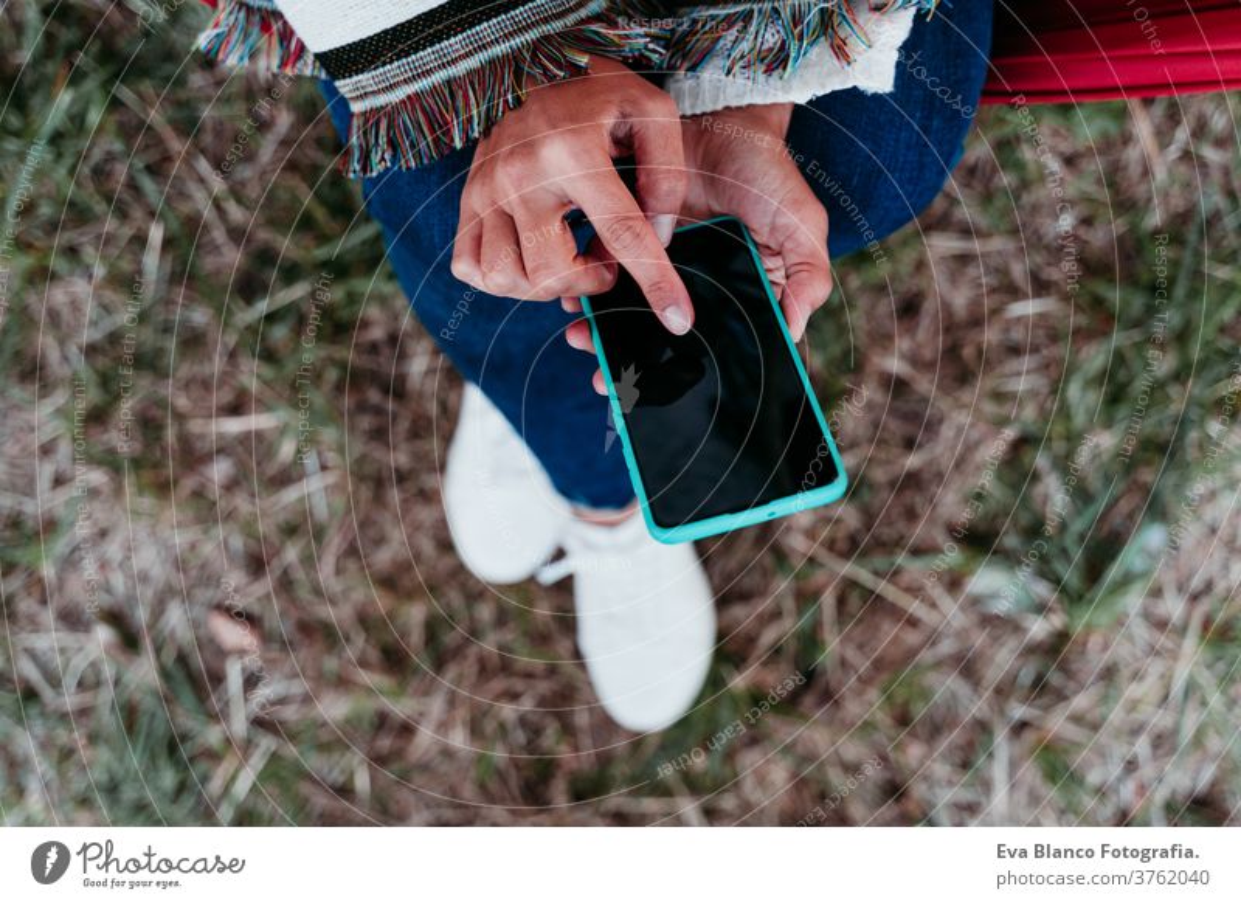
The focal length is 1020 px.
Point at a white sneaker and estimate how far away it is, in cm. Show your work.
Position in the image: (638, 619)
Edges: (607, 526), (672, 722)
Apparent span = sqrt((672 - 607)**2 + (722 - 526)**2) = 206 px
Physical span ~ 14.1 cm
Distance = focal length * physical span / apparent span = 1020 * 14.1 / 206 = 69.8 cm
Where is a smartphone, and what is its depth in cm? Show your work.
Position in the image: (712, 394)
Edges: (678, 230), (746, 525)
Apparent span = sqrt((746 - 678)**2 + (525 - 230)**2) = 303 px
Physical span ~ 15.0 cm
Distance = focal length * physical span / apparent span = 1020 * 15.0 / 303 = 50.5 cm
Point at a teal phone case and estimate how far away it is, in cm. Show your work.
Position in the image: (750, 514)
Edges: (681, 228), (746, 526)
Apparent span = sqrt((746 - 681)**2 + (526 - 228)**2) = 305 px
Physical span ~ 14.9 cm
Distance = focal length * physical span / apparent span = 1020 * 14.9 / 305 = 49.8 cm
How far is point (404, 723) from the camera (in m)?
0.69
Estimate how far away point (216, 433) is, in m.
0.69
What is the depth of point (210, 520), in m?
0.69
